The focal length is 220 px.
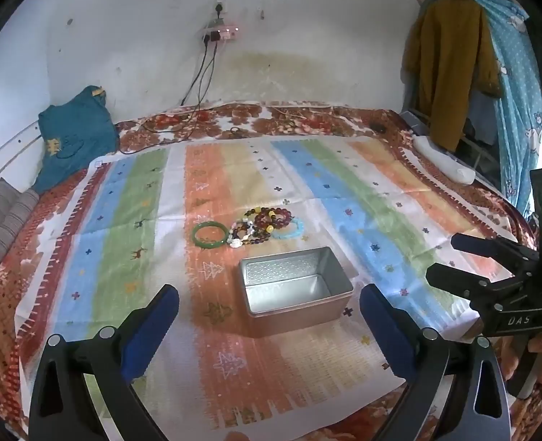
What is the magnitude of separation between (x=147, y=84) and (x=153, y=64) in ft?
0.36

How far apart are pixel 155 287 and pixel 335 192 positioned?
0.48 metres

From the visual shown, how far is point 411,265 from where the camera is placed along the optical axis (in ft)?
1.28

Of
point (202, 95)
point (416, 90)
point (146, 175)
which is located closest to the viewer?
point (146, 175)

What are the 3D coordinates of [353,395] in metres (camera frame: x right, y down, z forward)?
(0.103, 0.215, 0.197)

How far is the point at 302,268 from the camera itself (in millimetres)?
345

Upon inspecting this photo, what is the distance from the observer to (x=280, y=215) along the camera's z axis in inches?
19.03

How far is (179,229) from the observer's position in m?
0.43

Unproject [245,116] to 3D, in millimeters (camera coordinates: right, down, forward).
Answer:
(-115, -483, 945)

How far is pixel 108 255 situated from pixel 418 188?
921 millimetres

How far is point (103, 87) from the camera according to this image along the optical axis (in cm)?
72.8

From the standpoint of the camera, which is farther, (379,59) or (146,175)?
(379,59)

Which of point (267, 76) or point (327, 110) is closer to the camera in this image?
point (267, 76)

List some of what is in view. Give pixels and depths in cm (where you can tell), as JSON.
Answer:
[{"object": "striped pastel cloth", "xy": [121, 211], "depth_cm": 45.4}, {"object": "open rectangular metal tin", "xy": [295, 287], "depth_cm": 34.4}, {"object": "smooth jade-like bangle", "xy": [210, 234]}, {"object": "pale blue bead bracelet", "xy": [289, 230]}]

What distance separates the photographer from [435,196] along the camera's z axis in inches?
25.02

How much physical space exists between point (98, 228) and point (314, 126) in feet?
3.05

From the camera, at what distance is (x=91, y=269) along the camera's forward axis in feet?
1.05

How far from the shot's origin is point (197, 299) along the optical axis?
31.2 centimetres
